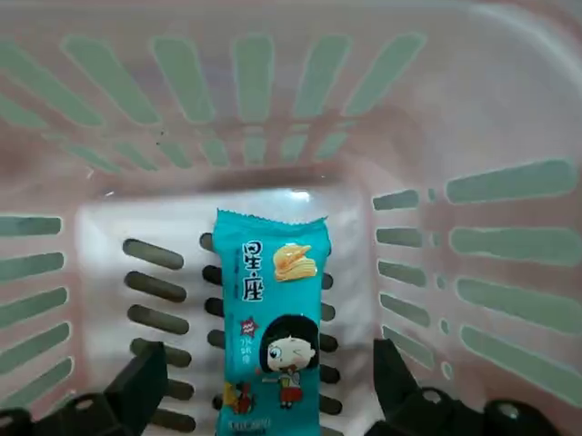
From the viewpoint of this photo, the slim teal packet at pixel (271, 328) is 16.2 cm away.
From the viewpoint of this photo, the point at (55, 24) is 6.7 cm away.
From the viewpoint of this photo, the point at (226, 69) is 8.6 cm away.
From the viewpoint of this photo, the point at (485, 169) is 9.4 cm away.
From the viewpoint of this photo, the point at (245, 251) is 16.4 cm away.
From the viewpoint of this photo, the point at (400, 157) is 13.0 cm away.
